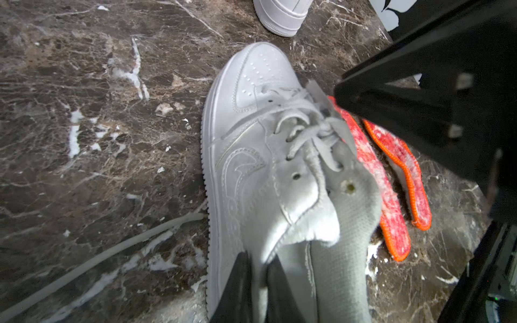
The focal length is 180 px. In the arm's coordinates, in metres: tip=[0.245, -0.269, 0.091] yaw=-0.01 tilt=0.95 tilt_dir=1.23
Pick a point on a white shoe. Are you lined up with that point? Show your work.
White shoe: pixel (252, 156)
Spot straight below the gripper: (217, 251)
Gap right in the picture ~ -0.001 m
Gap up in the picture ~ 0.056 m
Picture right, in the arm's axes = (cos(yaw), sin(yaw)) = (cos(-0.01), sin(-0.01)) = (1.000, -0.010)
Picture up, in the arm's axes = (-sin(yaw), cos(yaw)) = (0.010, 1.000)
Move = gap right * picture right + gap up * picture up = -0.001 * (1.000, -0.010) + 0.056 * (0.010, 1.000) = (0.000, 0.056) m
Target = tip + move = (0.245, -0.269) + (0.000, 0.056) = (0.245, -0.213) m
Length of the move = sqrt(0.000**2 + 0.056**2) = 0.056 m
Lined up (within 0.02 m)? 0.056 >= 0.02, so no
